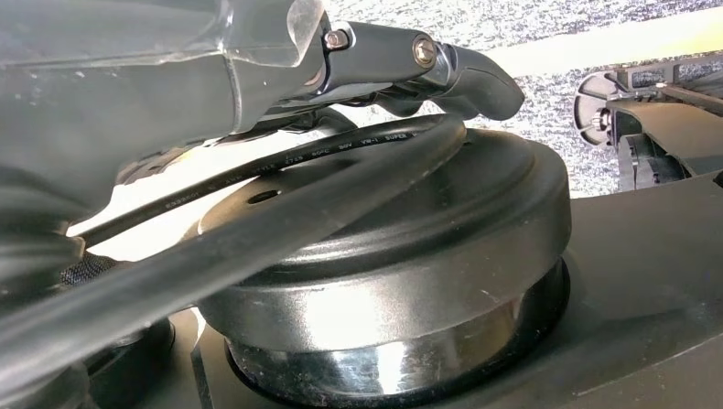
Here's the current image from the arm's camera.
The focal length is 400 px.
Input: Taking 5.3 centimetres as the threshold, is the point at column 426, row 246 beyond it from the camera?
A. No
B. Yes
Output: B.
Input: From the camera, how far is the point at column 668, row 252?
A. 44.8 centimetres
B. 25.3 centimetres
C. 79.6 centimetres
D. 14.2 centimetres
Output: D.
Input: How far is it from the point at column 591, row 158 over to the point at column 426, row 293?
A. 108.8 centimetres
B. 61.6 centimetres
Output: B.
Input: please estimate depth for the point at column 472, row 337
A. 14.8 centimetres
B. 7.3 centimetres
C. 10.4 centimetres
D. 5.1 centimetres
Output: C.
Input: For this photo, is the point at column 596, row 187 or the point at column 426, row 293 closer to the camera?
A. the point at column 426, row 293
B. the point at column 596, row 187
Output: A.
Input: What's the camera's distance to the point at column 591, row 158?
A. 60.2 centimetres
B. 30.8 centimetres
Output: A.
